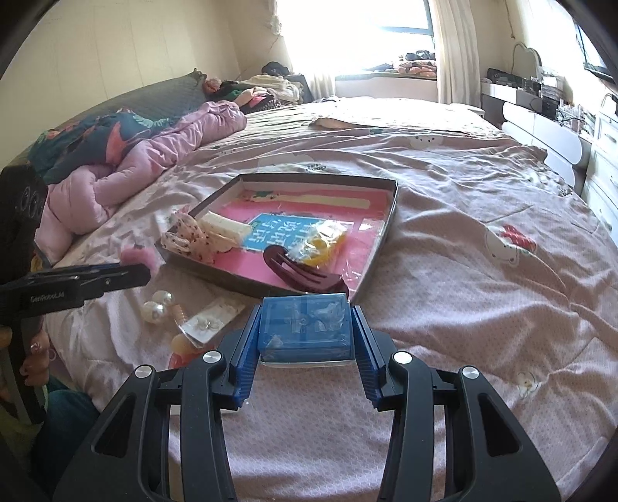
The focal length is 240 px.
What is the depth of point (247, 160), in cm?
58.2
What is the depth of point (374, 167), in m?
0.424
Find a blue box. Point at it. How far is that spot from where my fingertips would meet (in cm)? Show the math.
Where the fingertips would meet: at (308, 319), depth ~ 12.9 cm
Blue box: at (308, 328), depth ~ 9.9 cm
Forward = object depth - fingertip depth = 9.9 - 12.9 = -3.0 cm
Right of the fingertips ~ -0.1 cm
Down from the fingertips ~ -0.4 cm
Total distance = sqrt(forward**2 + right**2 + down**2) = sqrt((-3.0)**2 + (-0.1)**2 + (-0.4)**2) = 3.0 cm
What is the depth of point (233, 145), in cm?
71.5
